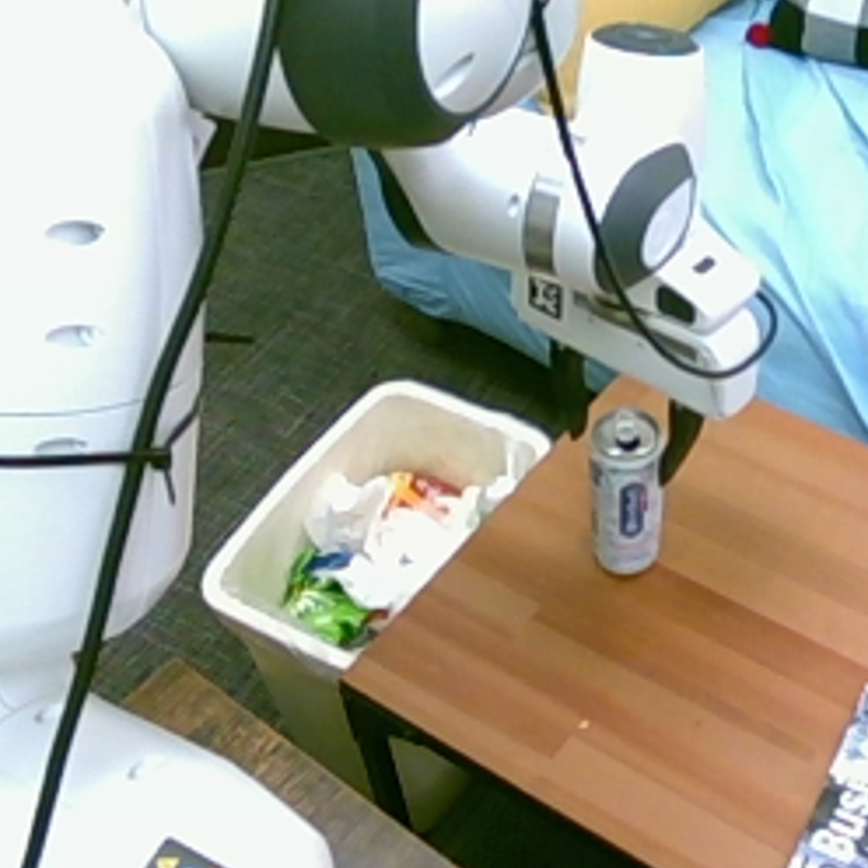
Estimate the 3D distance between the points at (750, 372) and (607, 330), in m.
0.110
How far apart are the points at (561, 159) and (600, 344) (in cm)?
22.5
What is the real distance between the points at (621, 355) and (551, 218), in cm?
21.1
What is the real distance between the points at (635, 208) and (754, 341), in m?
0.184
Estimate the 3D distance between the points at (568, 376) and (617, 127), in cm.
28.5
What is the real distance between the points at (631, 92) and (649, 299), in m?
0.151
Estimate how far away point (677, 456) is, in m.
1.026
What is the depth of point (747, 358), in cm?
94.1
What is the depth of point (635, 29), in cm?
84.8
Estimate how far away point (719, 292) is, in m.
0.908
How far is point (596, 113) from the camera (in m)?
0.813
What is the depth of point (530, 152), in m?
0.805
